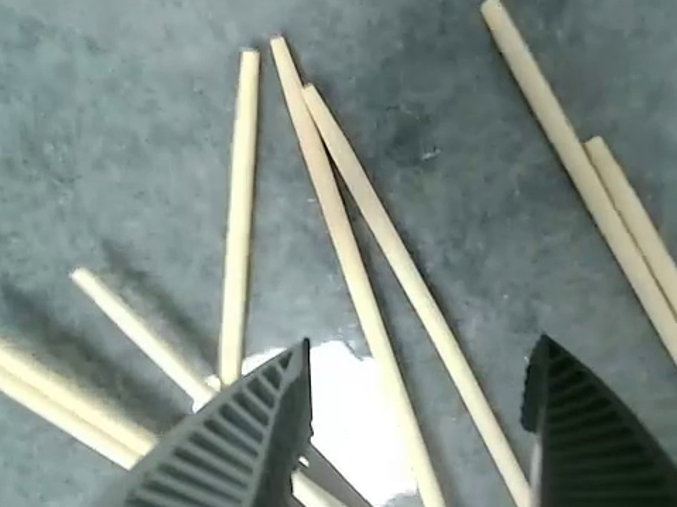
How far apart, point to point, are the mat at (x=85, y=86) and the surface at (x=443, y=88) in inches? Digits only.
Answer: 4
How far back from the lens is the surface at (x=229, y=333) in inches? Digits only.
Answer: 7
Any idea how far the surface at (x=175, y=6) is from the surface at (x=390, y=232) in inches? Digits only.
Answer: 3
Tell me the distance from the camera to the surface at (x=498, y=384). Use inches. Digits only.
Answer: 7
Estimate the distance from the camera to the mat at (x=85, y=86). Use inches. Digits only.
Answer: 7
